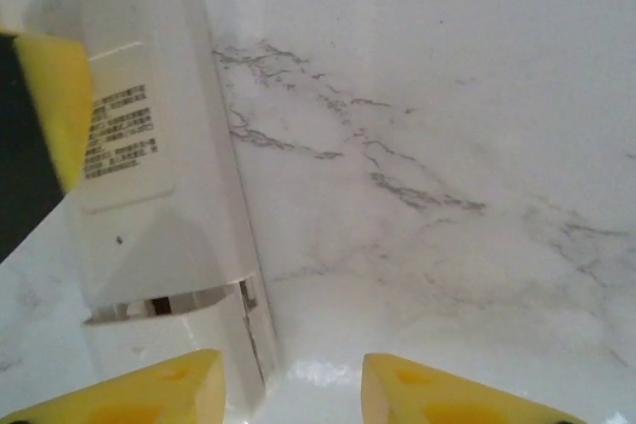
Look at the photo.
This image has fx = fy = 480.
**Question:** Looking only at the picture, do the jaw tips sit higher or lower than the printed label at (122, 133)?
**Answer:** In the picture, the jaw tips appear lower than the printed label at (122, 133).

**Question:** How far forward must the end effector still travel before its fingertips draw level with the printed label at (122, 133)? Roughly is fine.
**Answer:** The along-axis distance from the fingertips to the printed label at (122, 133) works out to 0.05 meters.

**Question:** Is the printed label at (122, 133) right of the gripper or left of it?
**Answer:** To bring the tool in line with the printed label at (122, 133), nudge it left.

